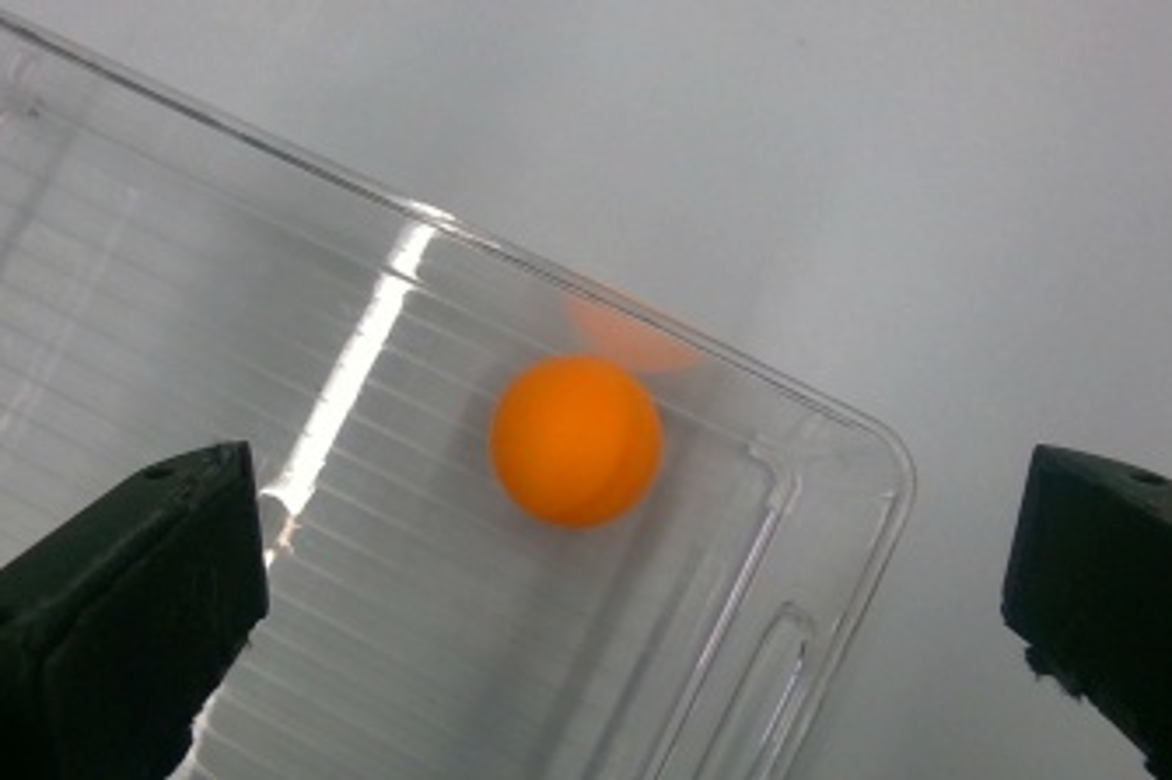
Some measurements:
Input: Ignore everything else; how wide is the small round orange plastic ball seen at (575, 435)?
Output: 4 cm
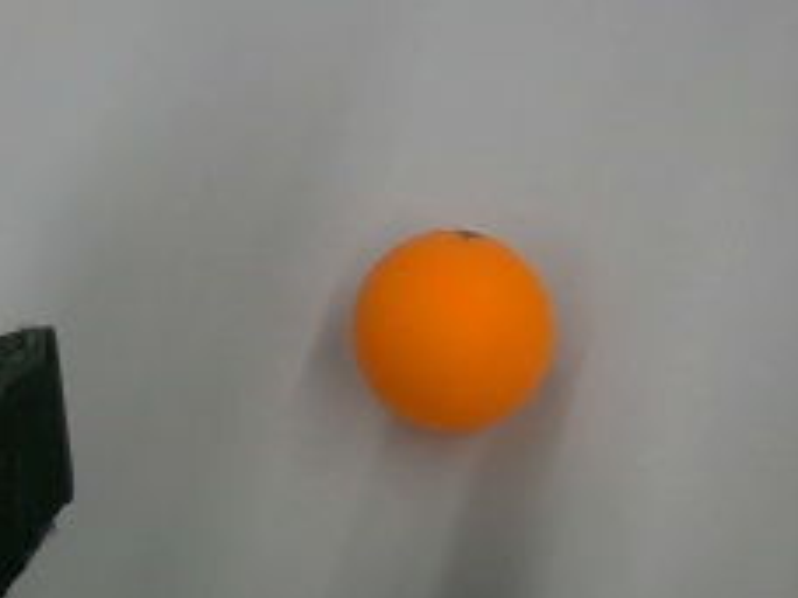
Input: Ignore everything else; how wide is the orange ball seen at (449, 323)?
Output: 4 cm
